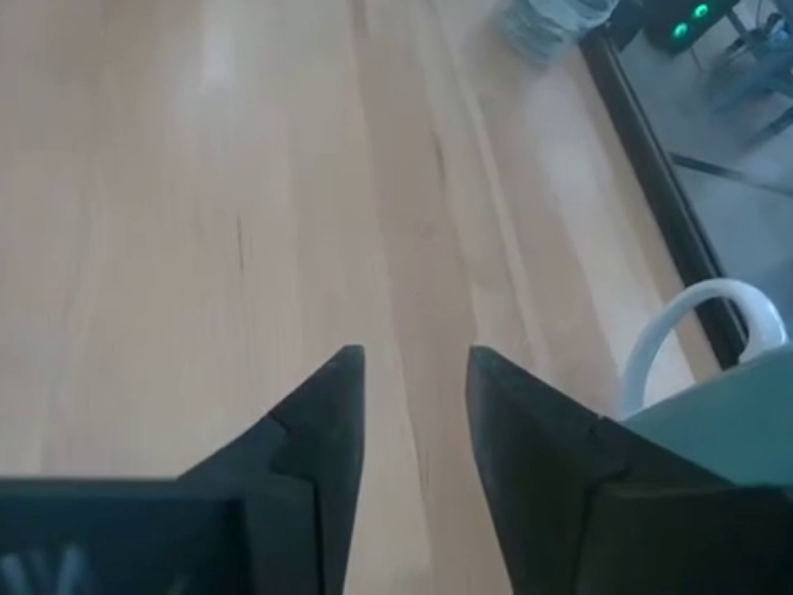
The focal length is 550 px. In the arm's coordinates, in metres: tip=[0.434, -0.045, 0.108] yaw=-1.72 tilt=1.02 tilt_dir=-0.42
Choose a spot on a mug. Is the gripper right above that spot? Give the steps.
Mug: at (788, 422)
Where the gripper would land: (263, 511)
Offset right in the image ≈ 0.142 m
Offset up in the image ≈ 0.017 m
Image right, in the arm's axes = (cos(yaw), sin(yaw)) = (cos(-1.72), sin(-1.72)) = (-0.149, -0.989)
Image up, in the arm's axes = (-sin(yaw), cos(yaw)) = (0.989, -0.149)
Move = offset right × image right + offset up × image up = 0.142 × (-0.149, -0.989) + 0.017 × (0.989, -0.149) = (-0.004, -0.143) m
New position = tip + move = (0.434, -0.045) + (-0.004, -0.143) = (0.430, -0.188) m
Distance to move = √((-0.004)² + (-0.143)²) = 0.143 m
Lined up (within 0.02 m)? 0.143 ≥ 0.02, so no
